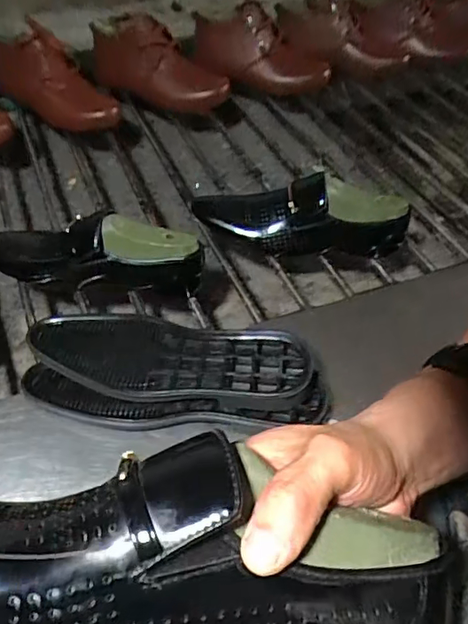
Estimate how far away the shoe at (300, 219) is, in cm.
70.6
